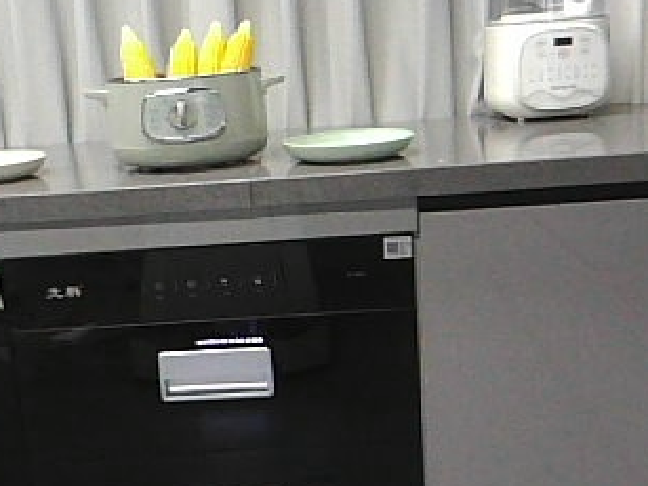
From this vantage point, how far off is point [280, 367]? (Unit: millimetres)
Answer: 1491 mm
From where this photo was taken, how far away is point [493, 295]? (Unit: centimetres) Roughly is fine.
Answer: 147 cm
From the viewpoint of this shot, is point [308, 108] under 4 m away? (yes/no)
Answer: yes
